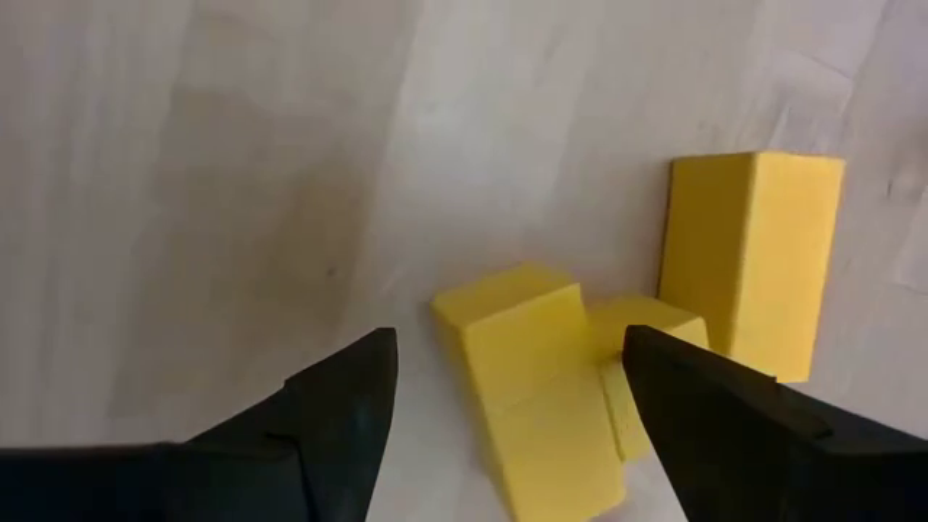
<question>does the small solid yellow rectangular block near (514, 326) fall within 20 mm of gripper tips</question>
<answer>Yep.</answer>
